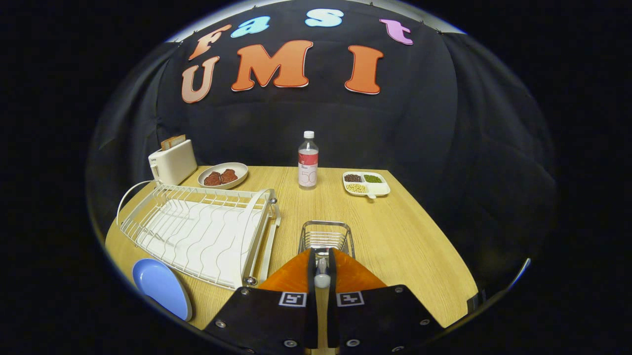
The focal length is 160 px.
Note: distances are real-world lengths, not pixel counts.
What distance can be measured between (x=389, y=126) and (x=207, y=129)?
0.87m

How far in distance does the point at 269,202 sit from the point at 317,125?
0.47 metres

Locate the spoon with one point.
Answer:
[321,276]

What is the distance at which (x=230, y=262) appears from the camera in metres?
0.23

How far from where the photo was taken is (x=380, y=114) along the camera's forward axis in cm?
60.3

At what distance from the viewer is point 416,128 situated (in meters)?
0.61

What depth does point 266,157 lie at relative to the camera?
709 mm

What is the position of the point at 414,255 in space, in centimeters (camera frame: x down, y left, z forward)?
(17.1, -19.5, 26.3)

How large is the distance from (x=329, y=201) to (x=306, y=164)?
134 mm

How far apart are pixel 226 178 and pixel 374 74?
2.447 feet

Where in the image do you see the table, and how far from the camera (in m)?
(405, 236), 0.320 m

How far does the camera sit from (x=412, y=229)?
343 mm

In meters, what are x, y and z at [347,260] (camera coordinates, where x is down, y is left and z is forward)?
(0.070, -0.022, 0.115)

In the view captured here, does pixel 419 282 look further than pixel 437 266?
No

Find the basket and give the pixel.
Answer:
(326, 236)

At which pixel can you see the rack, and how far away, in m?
[197,231], 0.285 m

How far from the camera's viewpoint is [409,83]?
500 mm

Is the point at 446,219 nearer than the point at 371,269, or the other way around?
the point at 371,269

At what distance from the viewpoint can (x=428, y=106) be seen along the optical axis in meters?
0.54

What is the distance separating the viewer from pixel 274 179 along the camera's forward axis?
0.56 m

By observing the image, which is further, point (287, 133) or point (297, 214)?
point (287, 133)
